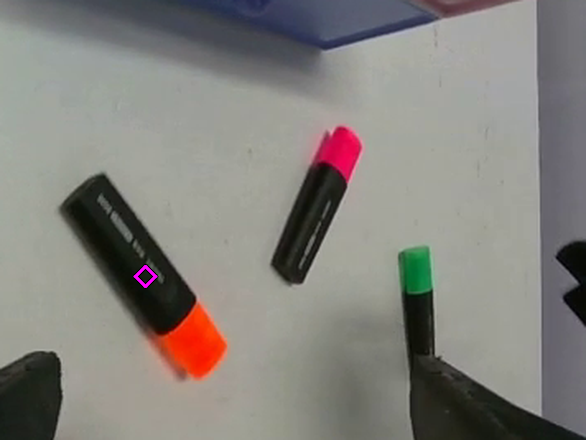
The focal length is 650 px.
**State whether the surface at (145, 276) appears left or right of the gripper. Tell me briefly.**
Left!

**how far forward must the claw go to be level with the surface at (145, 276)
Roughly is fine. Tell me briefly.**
About 11 cm along the axis.

